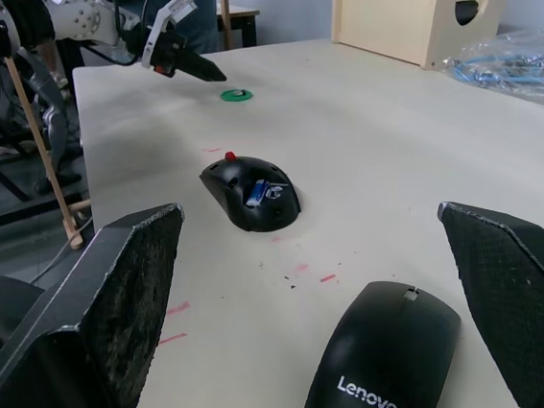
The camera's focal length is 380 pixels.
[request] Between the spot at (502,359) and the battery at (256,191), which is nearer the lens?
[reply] Should be the spot at (502,359).
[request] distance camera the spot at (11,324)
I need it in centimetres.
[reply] It's roughly 37.0 cm from the lens.
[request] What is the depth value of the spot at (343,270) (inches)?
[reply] Around 9.9 in.
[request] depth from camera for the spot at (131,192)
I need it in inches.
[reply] It's roughly 13.6 in from the lens.
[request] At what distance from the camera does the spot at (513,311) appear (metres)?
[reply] I'd estimate 0.072 m.
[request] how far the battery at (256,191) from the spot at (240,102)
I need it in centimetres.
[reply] approx 29.0 cm
